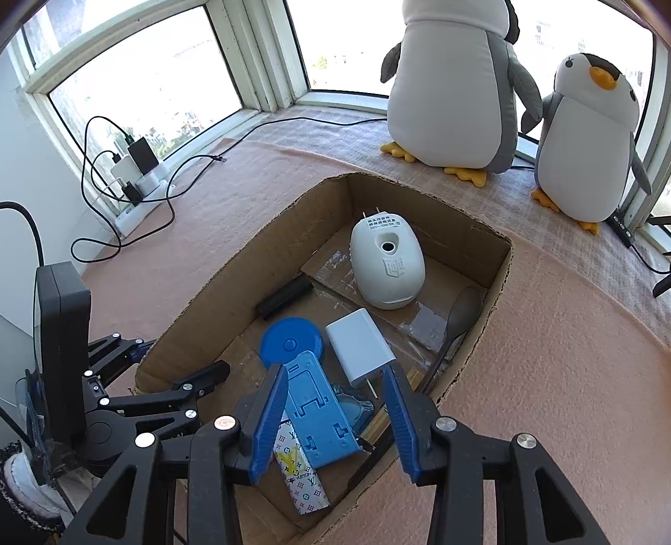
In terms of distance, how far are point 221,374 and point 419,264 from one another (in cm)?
17.1

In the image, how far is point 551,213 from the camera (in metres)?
0.261

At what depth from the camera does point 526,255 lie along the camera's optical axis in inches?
9.09

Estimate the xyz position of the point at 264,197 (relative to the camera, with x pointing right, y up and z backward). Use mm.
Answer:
(-93, 101, -351)

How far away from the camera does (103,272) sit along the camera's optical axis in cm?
35.0

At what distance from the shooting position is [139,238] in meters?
0.354

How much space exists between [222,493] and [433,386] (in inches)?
6.46

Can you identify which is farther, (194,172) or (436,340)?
(194,172)

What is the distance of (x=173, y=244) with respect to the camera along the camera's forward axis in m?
0.338

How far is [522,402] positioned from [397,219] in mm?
172

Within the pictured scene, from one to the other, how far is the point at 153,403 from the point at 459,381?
21.4 centimetres

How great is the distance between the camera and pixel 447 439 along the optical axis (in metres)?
0.063

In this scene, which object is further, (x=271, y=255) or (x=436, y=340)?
(x=271, y=255)

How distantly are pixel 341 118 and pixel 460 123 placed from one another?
0.876 ft

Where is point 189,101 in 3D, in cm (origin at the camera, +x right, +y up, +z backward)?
(-30.6, 37.4, -45.1)

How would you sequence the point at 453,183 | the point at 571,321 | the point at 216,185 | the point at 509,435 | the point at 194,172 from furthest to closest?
the point at 194,172 → the point at 216,185 → the point at 453,183 → the point at 571,321 → the point at 509,435

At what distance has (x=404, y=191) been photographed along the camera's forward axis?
0.713 feet

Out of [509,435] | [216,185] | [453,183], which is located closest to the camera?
[509,435]

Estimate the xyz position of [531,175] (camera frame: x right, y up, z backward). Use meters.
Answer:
(0.276, 0.145, -0.304)

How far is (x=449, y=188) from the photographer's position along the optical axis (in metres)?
0.305

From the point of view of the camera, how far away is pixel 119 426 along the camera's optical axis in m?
0.102

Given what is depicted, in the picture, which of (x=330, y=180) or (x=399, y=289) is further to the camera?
(x=330, y=180)

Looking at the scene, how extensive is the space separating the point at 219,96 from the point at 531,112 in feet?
1.964
